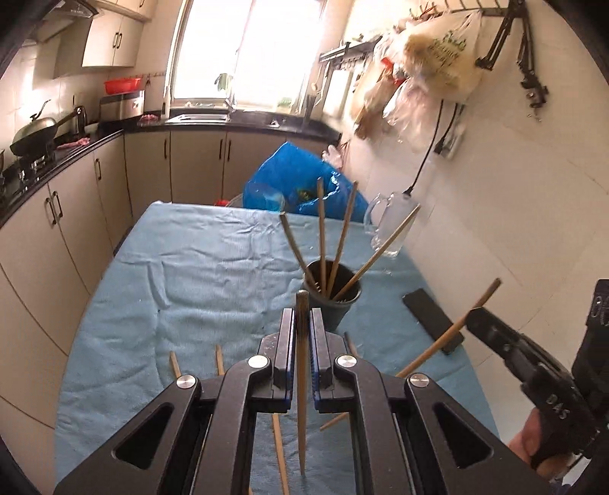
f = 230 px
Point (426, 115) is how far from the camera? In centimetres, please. 57.6
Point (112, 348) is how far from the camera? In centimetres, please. 22.9
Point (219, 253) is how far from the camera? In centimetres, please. 44.1
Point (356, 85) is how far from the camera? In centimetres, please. 96.3
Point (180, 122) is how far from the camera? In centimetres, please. 113.6
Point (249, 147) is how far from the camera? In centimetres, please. 130.3
